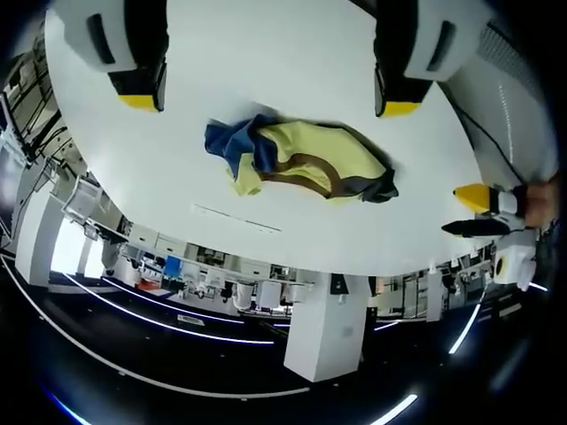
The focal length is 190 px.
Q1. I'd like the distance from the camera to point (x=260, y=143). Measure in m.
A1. 0.23 m.

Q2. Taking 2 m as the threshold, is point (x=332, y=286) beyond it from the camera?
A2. Yes.

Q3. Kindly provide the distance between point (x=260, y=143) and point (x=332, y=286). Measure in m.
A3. 2.86 m.

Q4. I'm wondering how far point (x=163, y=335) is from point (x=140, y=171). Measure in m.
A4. 4.88 m.

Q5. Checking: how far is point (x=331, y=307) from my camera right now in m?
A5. 2.47 m.

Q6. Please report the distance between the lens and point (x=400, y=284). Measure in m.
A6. 4.59 m.

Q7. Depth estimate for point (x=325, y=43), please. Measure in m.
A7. 0.14 m.

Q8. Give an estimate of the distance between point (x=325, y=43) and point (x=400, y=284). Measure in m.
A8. 6.76 m.

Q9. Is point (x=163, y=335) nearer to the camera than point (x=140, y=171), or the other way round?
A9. Point (x=140, y=171).

